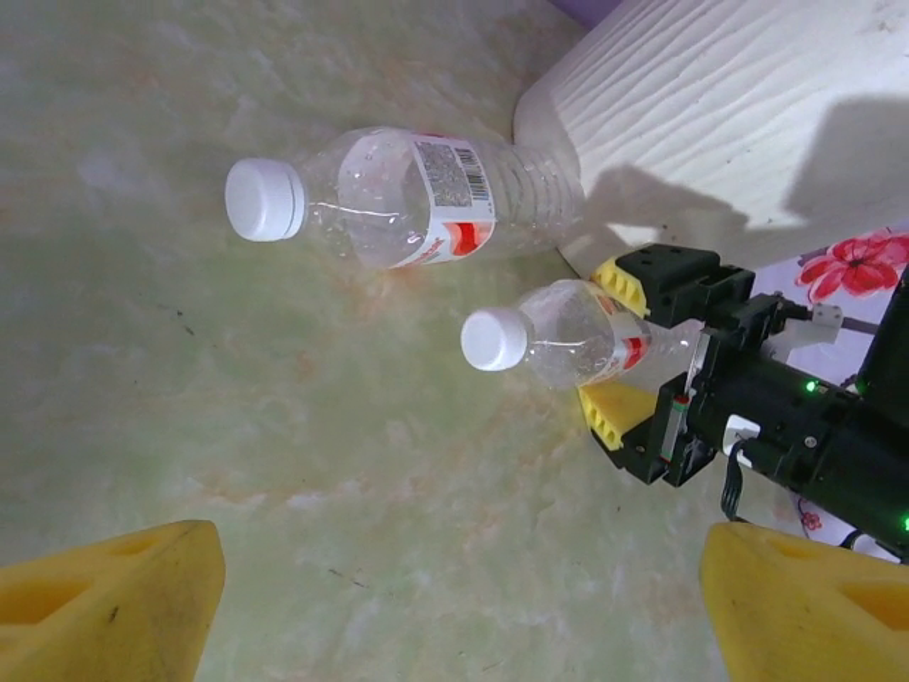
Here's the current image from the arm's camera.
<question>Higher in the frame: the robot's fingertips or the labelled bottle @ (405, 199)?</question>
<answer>the labelled bottle @ (405, 199)</answer>
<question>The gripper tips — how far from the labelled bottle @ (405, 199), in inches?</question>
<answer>6.9 in</answer>
